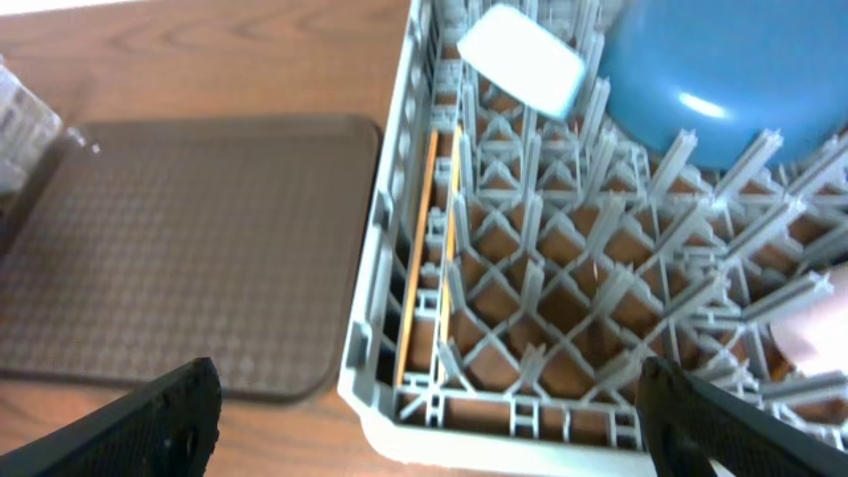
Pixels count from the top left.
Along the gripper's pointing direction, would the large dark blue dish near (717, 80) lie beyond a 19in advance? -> No
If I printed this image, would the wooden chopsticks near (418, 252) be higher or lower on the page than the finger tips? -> Higher
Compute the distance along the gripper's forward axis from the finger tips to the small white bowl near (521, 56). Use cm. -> 29.0
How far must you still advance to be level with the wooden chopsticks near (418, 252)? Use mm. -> 256
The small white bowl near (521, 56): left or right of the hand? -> right
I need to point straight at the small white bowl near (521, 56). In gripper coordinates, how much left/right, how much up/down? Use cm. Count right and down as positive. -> [7.7, -6.0]
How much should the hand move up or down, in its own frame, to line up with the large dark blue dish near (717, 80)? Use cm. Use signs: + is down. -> -4.6
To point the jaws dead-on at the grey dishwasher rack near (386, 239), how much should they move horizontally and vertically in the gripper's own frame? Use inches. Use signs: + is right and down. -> [-1.0, 2.3]
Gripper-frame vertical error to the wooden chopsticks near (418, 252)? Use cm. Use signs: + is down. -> 9.3
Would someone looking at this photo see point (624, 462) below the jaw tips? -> Yes
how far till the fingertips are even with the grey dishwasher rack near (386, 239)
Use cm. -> 20.8
